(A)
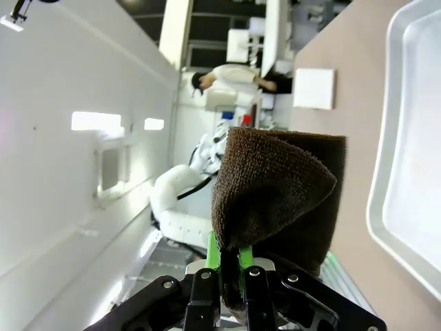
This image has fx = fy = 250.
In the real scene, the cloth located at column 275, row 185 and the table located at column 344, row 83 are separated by 53.5 centimeters, point to point.
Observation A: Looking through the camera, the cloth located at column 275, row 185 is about 12.6 centimeters away.
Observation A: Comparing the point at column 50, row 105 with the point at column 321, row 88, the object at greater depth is the point at column 50, row 105.
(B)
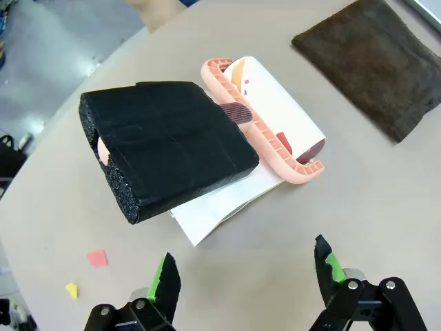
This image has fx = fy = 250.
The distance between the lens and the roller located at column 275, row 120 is 19.6 centimeters.
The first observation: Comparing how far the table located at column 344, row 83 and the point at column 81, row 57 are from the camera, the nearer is the table located at column 344, row 83.
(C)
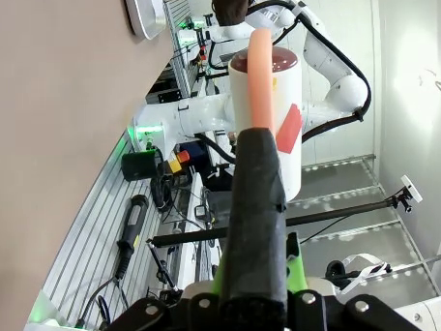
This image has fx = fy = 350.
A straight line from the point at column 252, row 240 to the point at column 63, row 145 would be 35.9 centimeters long.
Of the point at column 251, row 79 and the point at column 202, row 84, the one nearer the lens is the point at column 251, row 79.
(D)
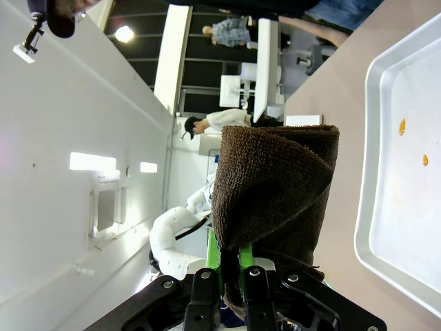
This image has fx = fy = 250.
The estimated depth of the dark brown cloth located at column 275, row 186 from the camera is 12.2 centimeters.
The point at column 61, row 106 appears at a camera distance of 195.5 centimeters.
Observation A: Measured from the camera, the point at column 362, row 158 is 44.3 centimeters away.
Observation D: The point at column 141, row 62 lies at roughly 516.2 centimeters from the camera.
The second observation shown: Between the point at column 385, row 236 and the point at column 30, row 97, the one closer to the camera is the point at column 385, row 236.
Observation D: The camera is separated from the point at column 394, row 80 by 33.5 centimeters.
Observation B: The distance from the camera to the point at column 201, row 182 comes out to 12.4 centimeters.
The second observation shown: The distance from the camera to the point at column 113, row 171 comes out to 10.9 centimeters.
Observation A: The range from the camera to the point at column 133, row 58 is 326.8 centimeters.
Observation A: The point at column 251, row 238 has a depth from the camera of 13.1 centimeters.
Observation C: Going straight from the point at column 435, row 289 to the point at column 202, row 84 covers 330.0 centimeters.
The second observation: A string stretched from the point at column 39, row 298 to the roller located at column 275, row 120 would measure 40.9 centimeters.
